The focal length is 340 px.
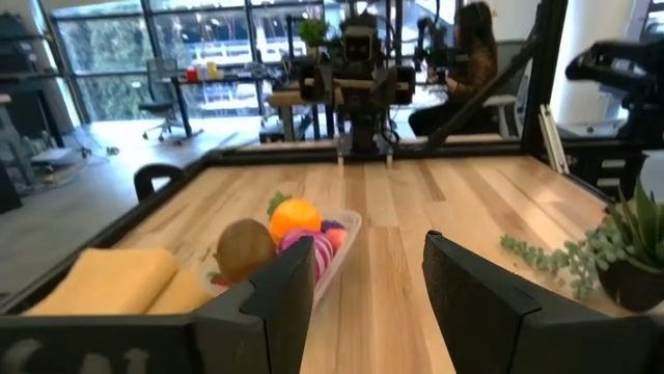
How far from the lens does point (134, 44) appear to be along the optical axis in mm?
4057

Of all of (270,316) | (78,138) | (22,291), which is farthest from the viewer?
(78,138)

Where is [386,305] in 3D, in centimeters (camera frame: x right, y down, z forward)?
(5.0, 11.4, 33.2)

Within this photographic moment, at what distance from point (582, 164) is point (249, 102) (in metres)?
3.892

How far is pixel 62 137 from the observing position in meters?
3.907

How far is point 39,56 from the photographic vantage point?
3.347 metres

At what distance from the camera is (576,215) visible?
47.2cm

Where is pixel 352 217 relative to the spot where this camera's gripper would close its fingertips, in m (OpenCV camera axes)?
(0.010, 0.013, 0.290)

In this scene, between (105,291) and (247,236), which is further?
(105,291)

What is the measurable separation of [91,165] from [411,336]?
441.3 centimetres

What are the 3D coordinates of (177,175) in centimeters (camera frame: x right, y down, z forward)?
(-31.2, -3.1, 66.3)

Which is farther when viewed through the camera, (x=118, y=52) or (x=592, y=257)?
(x=118, y=52)

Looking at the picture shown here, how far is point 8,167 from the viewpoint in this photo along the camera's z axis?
9.967 feet

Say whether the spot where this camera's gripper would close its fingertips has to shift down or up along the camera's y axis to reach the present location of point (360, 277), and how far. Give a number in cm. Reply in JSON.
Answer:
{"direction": "down", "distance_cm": 7.8}

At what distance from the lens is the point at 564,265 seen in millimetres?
352

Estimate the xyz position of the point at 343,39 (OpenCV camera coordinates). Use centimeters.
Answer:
(1.3, -24.1, 53.5)

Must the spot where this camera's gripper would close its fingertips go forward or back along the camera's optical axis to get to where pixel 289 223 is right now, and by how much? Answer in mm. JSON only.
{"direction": "forward", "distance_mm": 223}

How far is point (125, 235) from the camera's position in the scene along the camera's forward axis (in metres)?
0.493

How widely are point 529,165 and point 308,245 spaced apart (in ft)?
2.281

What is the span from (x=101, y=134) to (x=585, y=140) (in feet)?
16.668

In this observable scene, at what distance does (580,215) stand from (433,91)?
183.2 centimetres

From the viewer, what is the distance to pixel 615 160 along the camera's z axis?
2.384 feet

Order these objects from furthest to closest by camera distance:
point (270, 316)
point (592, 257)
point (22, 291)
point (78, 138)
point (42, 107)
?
1. point (78, 138)
2. point (42, 107)
3. point (22, 291)
4. point (592, 257)
5. point (270, 316)

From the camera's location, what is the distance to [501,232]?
44.4cm

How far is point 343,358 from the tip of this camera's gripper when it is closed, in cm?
20.8

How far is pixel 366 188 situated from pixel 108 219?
248.7 cm

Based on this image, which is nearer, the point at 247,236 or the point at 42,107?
the point at 247,236
